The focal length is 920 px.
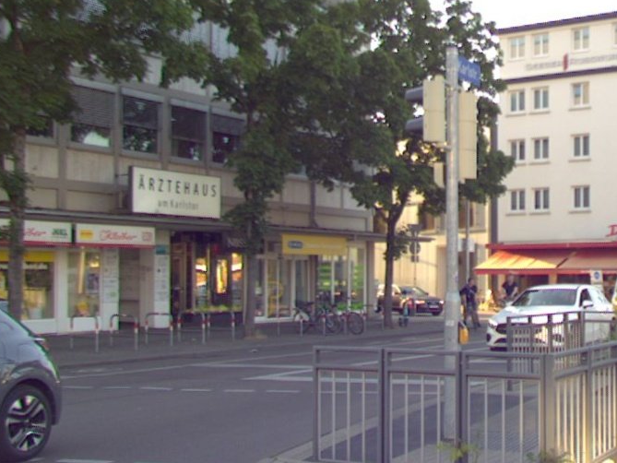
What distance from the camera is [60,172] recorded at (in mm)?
26138

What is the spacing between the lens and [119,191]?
90.6 feet

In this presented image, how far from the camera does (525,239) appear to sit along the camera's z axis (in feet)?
170

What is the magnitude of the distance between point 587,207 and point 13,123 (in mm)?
36960

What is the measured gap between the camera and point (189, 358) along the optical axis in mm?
22165

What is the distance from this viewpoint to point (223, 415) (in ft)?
36.5

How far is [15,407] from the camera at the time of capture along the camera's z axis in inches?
306

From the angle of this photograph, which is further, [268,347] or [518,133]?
[518,133]

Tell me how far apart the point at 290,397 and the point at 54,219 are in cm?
1221

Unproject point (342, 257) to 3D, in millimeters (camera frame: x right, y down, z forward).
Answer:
(1293, 911, 33220)

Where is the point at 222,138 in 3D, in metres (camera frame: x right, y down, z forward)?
(-2.69, -2.92, 30.80)

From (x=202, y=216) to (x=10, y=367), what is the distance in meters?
20.0

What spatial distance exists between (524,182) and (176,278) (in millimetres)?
27038

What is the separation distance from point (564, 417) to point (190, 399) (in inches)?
221

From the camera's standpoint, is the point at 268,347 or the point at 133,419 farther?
the point at 268,347

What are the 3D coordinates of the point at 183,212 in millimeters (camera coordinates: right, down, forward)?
(-3472, -507, 27252)

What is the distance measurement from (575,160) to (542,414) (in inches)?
1672

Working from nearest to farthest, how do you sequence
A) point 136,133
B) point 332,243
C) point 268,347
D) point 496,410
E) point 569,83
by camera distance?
point 496,410
point 268,347
point 136,133
point 332,243
point 569,83

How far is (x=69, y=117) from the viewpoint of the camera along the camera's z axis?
22.9 metres

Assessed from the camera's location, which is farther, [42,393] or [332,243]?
[332,243]

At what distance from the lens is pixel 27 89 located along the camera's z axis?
19.9 metres

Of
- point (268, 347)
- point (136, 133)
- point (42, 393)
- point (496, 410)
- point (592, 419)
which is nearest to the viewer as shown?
point (42, 393)

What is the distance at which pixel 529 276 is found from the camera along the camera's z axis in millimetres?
47754
